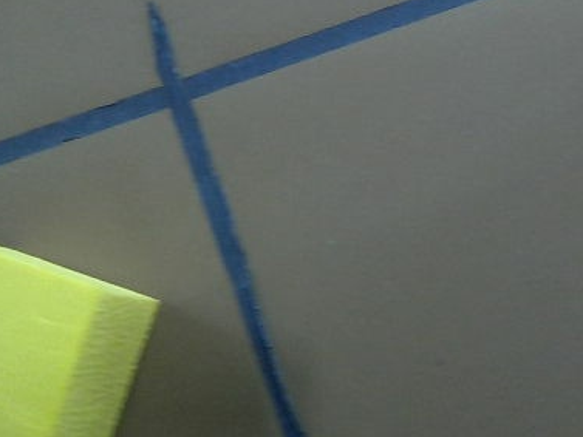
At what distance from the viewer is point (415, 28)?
0.290 meters

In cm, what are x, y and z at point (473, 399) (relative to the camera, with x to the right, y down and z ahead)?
(6.8, 6.8, 26.6)

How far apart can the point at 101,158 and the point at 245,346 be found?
9.4 cm

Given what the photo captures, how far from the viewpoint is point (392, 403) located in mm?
269

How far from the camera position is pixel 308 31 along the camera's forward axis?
29.4cm

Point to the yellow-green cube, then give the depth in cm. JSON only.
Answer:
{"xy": [6, 354], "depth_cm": 22.6}

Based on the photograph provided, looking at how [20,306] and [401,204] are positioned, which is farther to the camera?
[401,204]

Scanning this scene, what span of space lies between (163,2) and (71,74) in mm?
48

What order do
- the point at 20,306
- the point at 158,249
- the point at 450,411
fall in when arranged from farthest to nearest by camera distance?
the point at 158,249
the point at 450,411
the point at 20,306

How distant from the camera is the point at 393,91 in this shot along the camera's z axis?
287 mm

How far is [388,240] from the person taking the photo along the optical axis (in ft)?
0.913

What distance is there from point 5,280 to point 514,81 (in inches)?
7.83

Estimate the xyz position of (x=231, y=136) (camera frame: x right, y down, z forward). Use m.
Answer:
(-0.024, -0.033, 0.291)

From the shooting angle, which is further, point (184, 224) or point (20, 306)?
point (184, 224)

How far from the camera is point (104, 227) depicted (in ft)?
0.951

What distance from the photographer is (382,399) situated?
270mm

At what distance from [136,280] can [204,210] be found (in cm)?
3.7

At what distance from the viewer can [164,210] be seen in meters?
0.289
